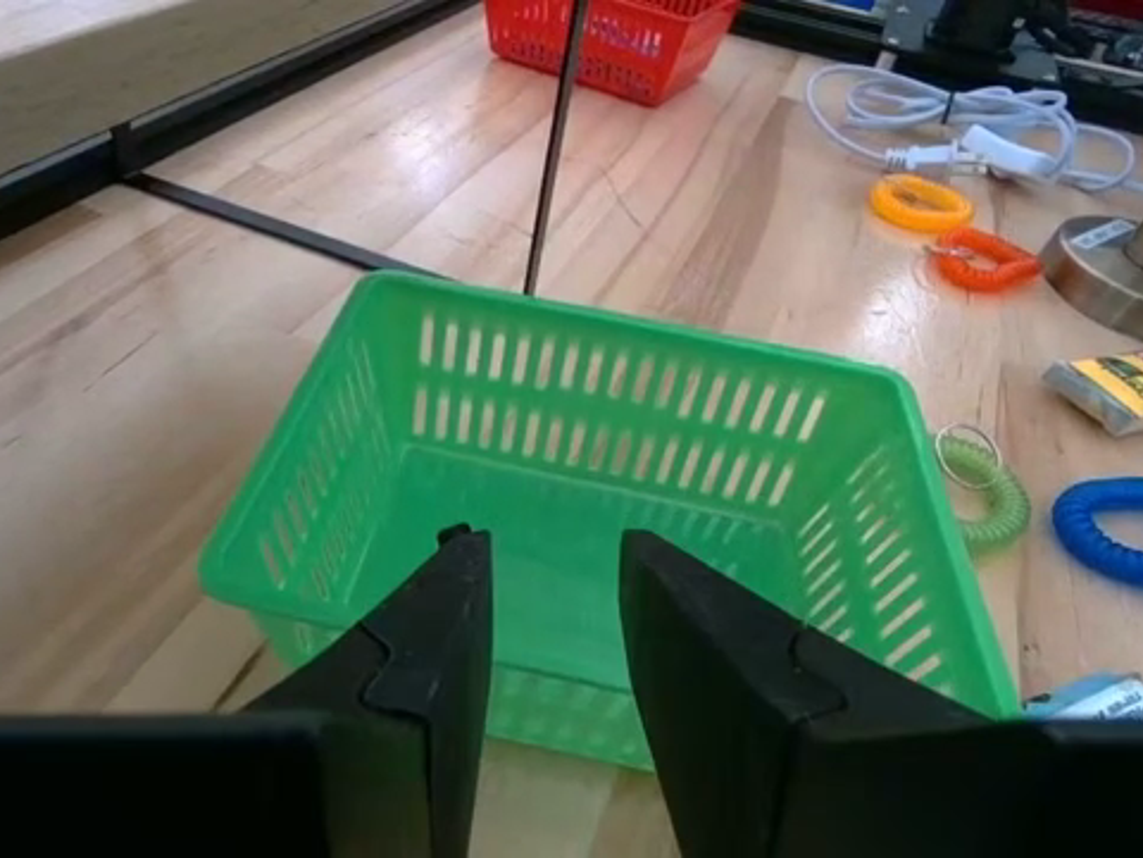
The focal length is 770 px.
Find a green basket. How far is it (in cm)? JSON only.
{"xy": [534, 418], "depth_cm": 23.7}
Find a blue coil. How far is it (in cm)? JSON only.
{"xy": [1137, 568], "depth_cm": 23.9}
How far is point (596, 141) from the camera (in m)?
0.448
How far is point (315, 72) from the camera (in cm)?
48.2
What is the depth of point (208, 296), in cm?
30.7
